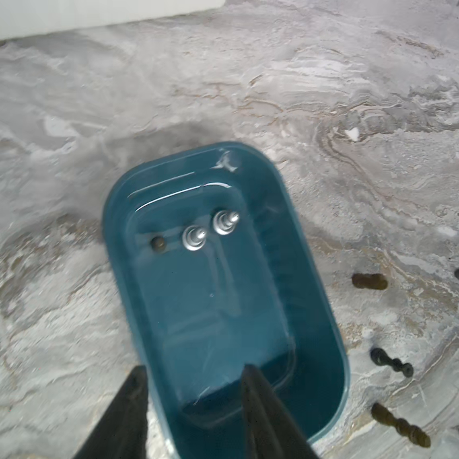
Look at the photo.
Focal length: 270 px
(1) move needed by the fingertips to reach the brown pawn at (410,431), gripper frame
No need to be exact.
Solution: Right 20 cm, down 19 cm, forward 9 cm.
